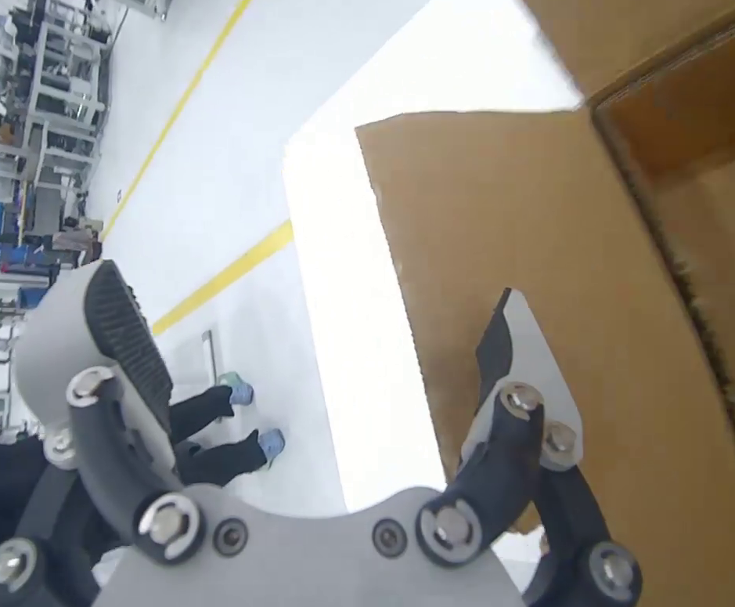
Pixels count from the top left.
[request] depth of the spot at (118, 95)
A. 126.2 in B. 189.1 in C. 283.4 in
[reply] A
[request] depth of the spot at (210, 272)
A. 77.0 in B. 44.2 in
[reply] A
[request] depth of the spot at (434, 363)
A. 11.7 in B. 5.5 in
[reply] B
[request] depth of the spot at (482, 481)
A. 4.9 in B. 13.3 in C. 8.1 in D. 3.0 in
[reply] D
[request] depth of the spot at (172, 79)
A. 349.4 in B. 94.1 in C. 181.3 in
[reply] B
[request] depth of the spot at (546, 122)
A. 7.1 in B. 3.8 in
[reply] A
